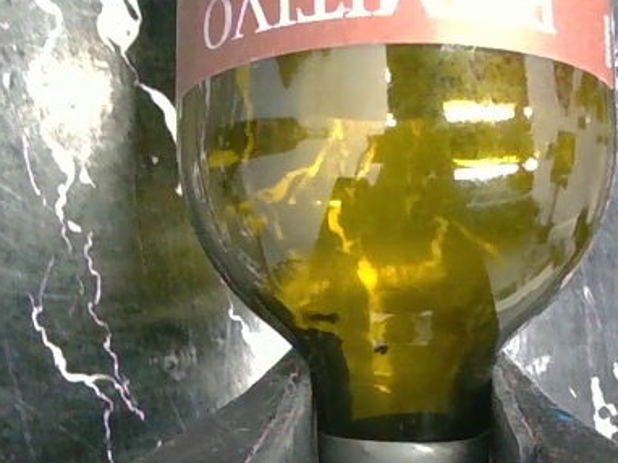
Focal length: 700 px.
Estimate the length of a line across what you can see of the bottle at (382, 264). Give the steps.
Real size ≈ 5.5 cm
Edge pixels: (215, 264), (575, 264)
Apparent size = 575 − 215 = 360 px
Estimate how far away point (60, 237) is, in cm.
18.8
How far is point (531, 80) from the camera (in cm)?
9.3
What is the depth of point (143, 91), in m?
0.196
